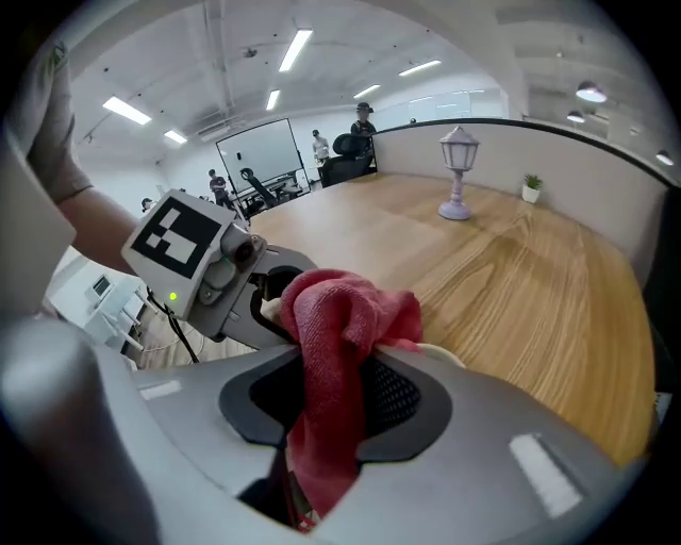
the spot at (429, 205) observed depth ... 15.5 in.
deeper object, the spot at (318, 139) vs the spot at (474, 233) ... The spot at (318, 139).
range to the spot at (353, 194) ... 24.5 in.
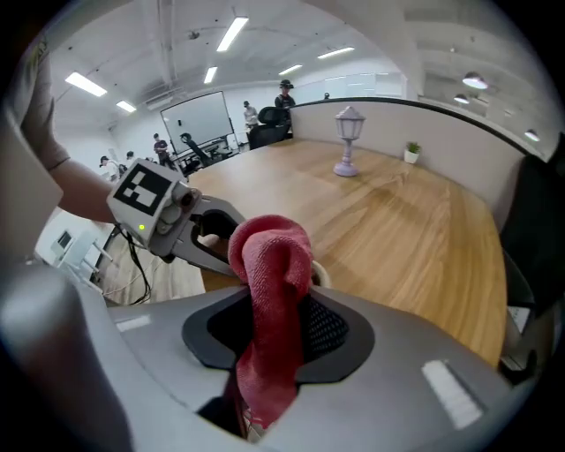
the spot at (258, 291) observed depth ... 3.0 in.
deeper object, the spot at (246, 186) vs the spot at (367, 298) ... The spot at (246, 186).
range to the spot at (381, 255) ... 6.9 in.
